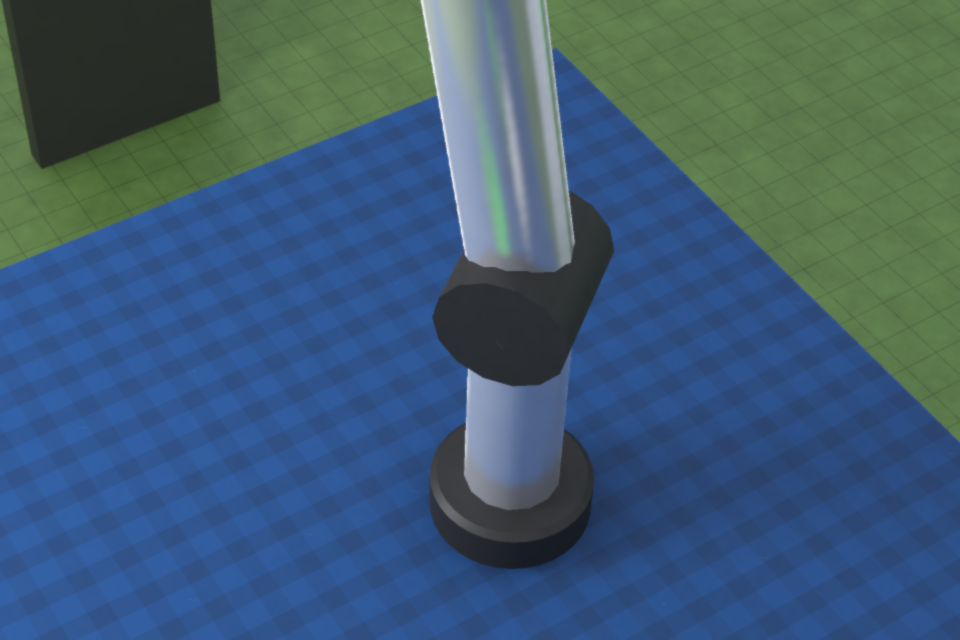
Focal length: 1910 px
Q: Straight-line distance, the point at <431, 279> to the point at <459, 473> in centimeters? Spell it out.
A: twenty centimetres
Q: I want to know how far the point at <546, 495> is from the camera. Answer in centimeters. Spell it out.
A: one hundred fourteen centimetres
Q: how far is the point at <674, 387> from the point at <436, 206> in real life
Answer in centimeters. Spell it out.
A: twenty-three centimetres
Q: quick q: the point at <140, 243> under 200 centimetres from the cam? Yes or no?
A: yes
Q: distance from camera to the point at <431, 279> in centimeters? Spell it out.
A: one hundred thirty-one centimetres
